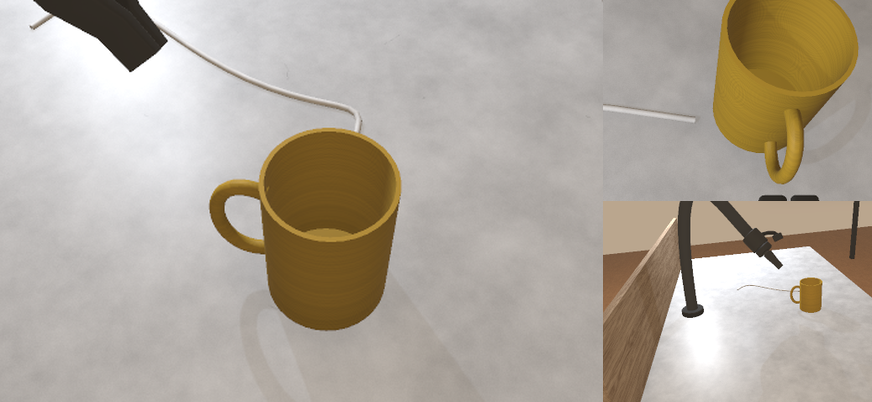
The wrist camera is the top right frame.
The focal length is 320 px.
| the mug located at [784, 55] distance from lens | 27.4cm |
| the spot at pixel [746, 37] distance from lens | 24.9cm |
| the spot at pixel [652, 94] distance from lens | 28.4cm |
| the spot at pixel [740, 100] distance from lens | 20.1cm |
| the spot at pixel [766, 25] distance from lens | 24.2cm |
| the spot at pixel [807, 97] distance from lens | 17.2cm |
